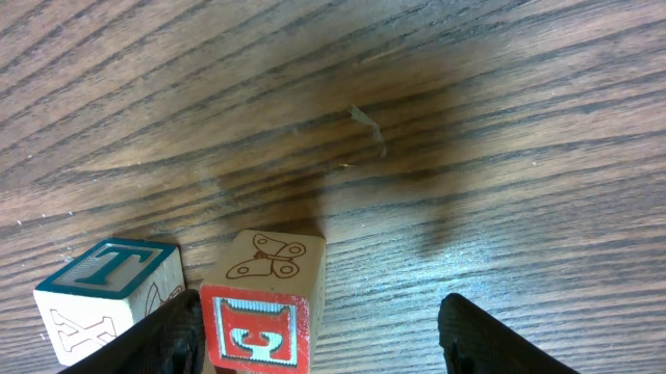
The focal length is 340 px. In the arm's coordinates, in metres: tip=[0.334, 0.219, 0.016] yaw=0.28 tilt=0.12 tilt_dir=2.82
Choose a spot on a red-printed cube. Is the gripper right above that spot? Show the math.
Red-printed cube: at (260, 317)
Where the gripper would land: (331, 298)
Gap right in the image ~ -0.016 m
Gap up in the image ~ 0.005 m (measured parallel to the ground, though from here the point appears below the landing spot)
Image right, in the arm's axes = (cos(yaw), sin(yaw)) = (cos(0.28), sin(0.28)) = (0.961, 0.276)
Image up, in the arm's axes = (-sin(yaw), cos(yaw)) = (-0.276, 0.961)
Move = gap right * image right + gap up * image up = -0.016 * (0.961, 0.276) + 0.005 * (-0.276, 0.961) = (-0.017, 0.000) m
New position = tip + move = (0.334, 0.219) + (-0.017, 0.000) = (0.317, 0.219) m
Distance to move = sqrt((-0.017)**2 + 0.000**2) = 0.017 m
Lined up (within 0.02 m)? 0.017 < 0.02, so yes
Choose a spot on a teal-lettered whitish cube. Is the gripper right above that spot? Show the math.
Teal-lettered whitish cube: at (104, 293)
Where the gripper would land: (331, 298)
Gap right in the image ~ -0.066 m
Gap up in the image ~ 0.003 m
Image right, in the arm's axes = (cos(yaw), sin(yaw)) = (cos(0.28), sin(0.28)) = (0.961, 0.276)
Image up, in the arm's axes = (-sin(yaw), cos(yaw)) = (-0.276, 0.961)
Move = gap right * image right + gap up * image up = -0.066 * (0.961, 0.276) + 0.003 * (-0.276, 0.961) = (-0.064, -0.015) m
New position = tip + move = (0.334, 0.219) + (-0.064, -0.015) = (0.270, 0.204) m
Distance to move = sqrt((-0.064)**2 + (-0.015)**2) = 0.066 m
Lined up (within 0.02 m)? 0.066 >= 0.02, so no
